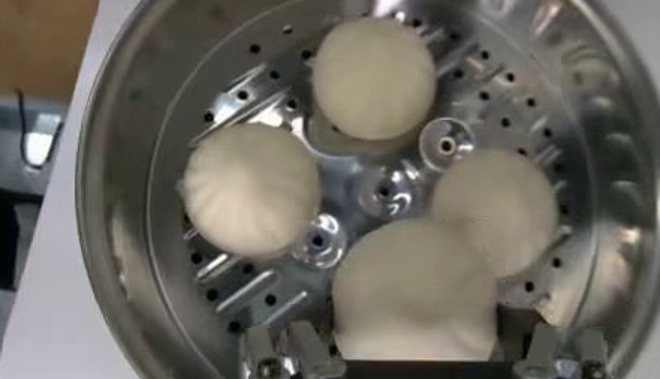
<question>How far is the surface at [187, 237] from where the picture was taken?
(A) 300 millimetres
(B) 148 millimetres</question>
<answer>A</answer>
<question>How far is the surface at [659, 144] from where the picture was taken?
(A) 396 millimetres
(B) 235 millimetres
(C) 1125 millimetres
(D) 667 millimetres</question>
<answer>B</answer>
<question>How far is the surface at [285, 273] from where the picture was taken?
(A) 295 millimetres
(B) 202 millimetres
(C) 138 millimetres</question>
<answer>A</answer>
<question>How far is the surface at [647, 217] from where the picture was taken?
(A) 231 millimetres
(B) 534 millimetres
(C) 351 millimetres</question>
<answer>A</answer>
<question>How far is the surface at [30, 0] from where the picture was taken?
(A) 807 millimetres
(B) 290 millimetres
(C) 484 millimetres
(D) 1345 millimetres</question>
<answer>D</answer>
